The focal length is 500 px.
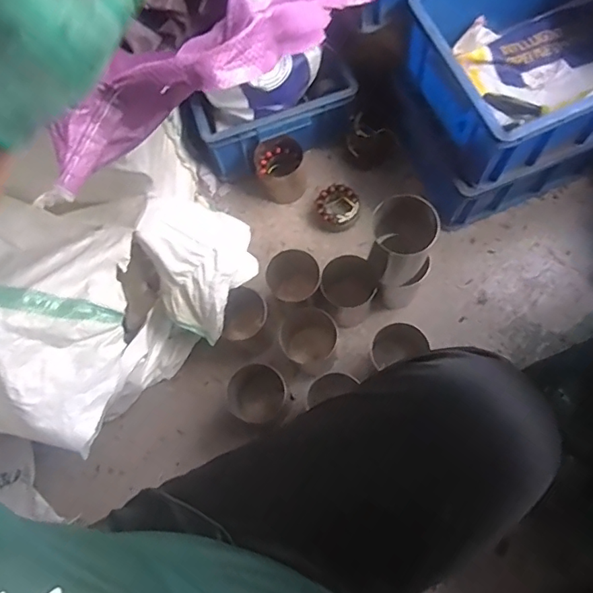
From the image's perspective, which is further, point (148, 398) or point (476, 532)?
point (148, 398)

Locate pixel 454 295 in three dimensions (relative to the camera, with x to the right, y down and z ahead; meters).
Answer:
(0.297, -0.002, 0.930)

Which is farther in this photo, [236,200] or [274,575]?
[236,200]

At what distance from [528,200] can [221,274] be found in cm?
62.0

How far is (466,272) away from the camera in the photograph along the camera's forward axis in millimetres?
938

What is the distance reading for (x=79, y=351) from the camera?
62.9cm

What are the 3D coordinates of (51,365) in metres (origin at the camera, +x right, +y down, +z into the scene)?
(-0.301, 0.085, 0.612)

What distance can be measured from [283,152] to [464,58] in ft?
1.174

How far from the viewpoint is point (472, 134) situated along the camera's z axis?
2.579 feet

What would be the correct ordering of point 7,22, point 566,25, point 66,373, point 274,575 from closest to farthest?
point 7,22
point 274,575
point 66,373
point 566,25

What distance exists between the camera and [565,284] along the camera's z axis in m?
0.918

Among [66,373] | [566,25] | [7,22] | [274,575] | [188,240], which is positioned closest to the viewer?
[7,22]

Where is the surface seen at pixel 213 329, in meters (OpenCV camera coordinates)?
(-0.132, 0.052, 0.788)

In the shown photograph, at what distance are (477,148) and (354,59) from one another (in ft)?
1.024

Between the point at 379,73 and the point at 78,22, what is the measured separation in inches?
31.56

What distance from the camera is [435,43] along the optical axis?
772 mm

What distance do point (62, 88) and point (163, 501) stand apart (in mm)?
353

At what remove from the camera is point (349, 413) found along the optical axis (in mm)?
421

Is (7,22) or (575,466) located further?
(575,466)

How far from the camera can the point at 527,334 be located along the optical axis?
901mm

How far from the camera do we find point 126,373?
2.307 feet

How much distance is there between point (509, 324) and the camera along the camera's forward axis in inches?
35.82

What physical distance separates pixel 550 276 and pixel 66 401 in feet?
2.748
